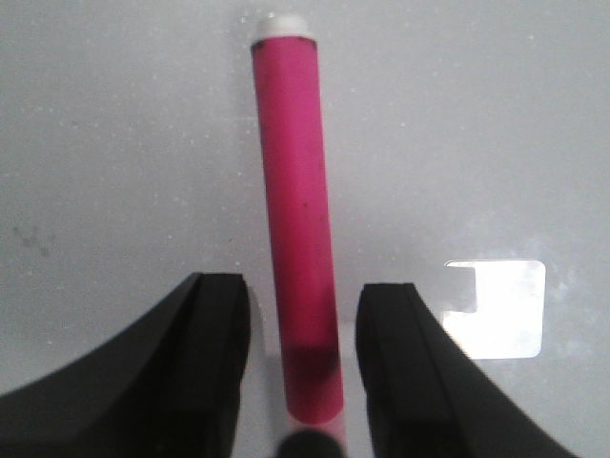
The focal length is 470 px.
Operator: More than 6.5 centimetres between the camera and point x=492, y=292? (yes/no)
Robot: yes
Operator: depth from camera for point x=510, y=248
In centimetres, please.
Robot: Roughly 12.8 centimetres from the viewpoint.
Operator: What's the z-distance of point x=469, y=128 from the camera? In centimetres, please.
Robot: It's about 11.9 centimetres away.
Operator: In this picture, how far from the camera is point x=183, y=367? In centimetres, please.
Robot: Its depth is about 8.3 centimetres.
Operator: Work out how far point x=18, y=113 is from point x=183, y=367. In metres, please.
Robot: Roughly 0.078 metres in a straight line.
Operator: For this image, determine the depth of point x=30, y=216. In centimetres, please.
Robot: It's 12.1 centimetres away.
